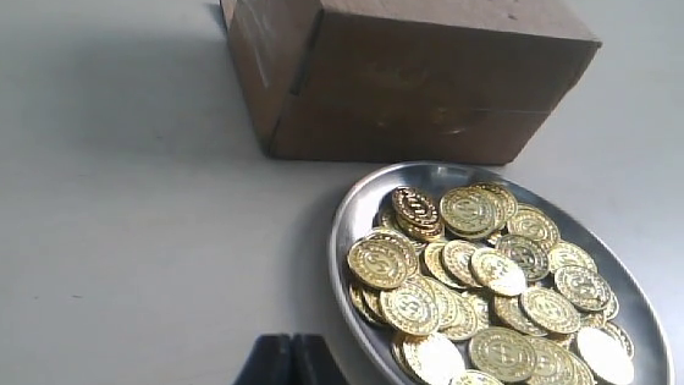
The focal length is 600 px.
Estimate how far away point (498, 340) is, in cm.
32.0
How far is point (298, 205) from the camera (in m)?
0.358
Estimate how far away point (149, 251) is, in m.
0.305
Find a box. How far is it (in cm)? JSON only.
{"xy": [389, 56], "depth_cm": 34.1}
